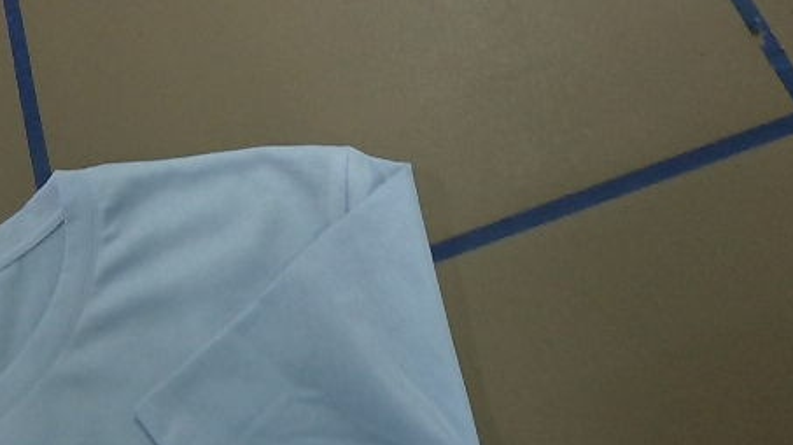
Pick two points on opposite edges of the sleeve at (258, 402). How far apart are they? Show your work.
Actual span ≈ 15.1 cm
Edge pixels: (153, 437), (450, 341)
Span in pixels = √((450 − 153)² + (437 − 341)²) = 312 px
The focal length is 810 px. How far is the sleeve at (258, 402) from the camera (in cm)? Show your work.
Depth = focal length × actual span ÷ span in pixels = 810 × 15.1 ÷ 312 = 39.2 cm
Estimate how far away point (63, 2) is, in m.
0.503
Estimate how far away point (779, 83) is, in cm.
41.8
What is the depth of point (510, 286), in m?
0.398
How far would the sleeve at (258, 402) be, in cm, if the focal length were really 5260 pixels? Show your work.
Depth = focal length × actual span ÷ span in pixels = 5260 × 15.1 ÷ 312 = 254.6 cm
